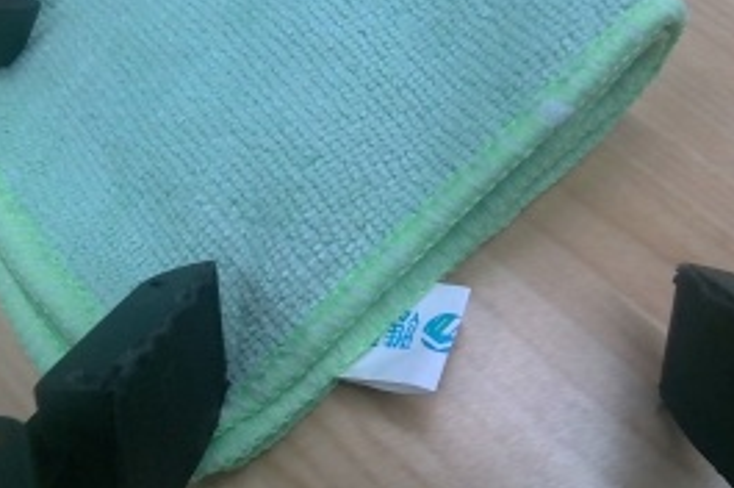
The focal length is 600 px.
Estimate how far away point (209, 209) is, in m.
0.108
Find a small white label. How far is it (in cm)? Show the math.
Pixel: (416, 339)
Opposite edges: (394, 323), (441, 370)
Apparent size = sqrt((441 - 394)^2 + (370 - 323)^2) = 66 px
True size ≈ 1.2 cm
Depth = focal length * true size / apparent size = 600 * 1.2 / 66 = 10.9 cm
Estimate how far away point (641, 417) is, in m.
0.101
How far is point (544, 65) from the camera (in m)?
0.105
